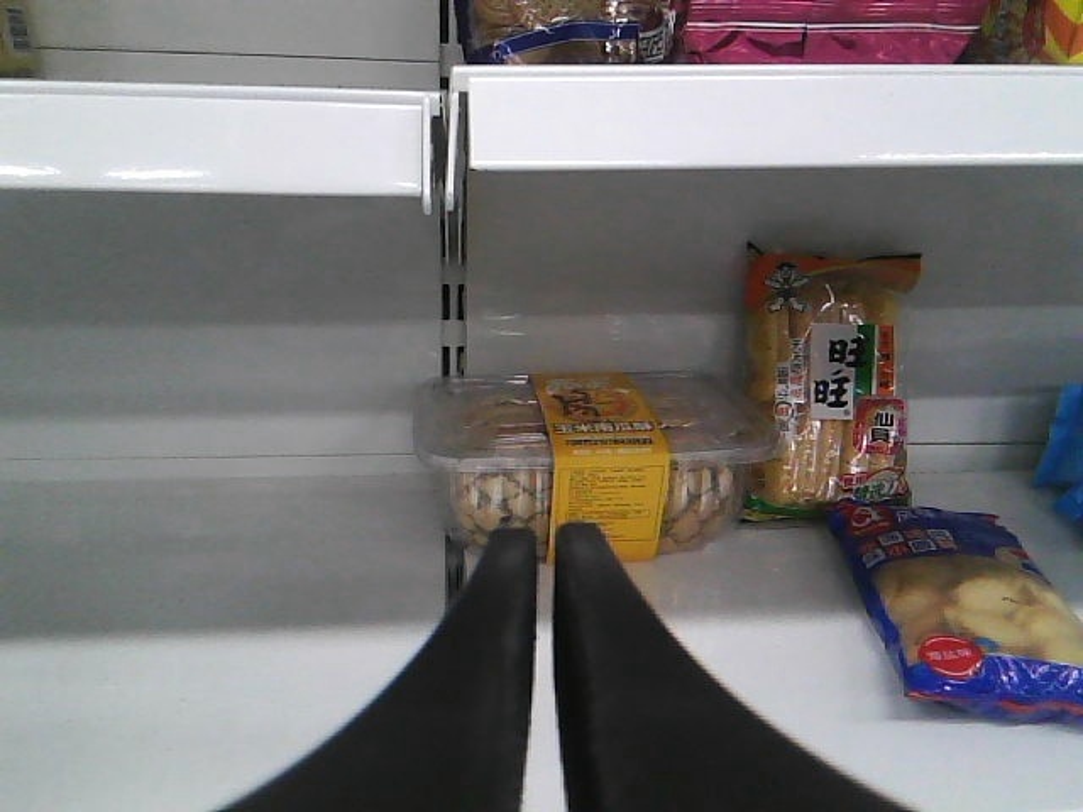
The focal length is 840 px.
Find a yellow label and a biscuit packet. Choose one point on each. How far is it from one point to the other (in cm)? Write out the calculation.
Yellow label: pixel (611, 449), depth ≈ 51.6 cm
Biscuit packet: pixel (821, 312), depth ≈ 61.1 cm
Offset in the image plane ≈ 18.4 cm
Depth offset = 61.1 - 51.6 = 9.5 cm
Distance = √(offset in the image plane² + depth offset²) = √(18.4² + 9.5²) = 20.7 cm
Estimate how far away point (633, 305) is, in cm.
65.0
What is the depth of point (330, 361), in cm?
64.5
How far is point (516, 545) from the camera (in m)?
0.107
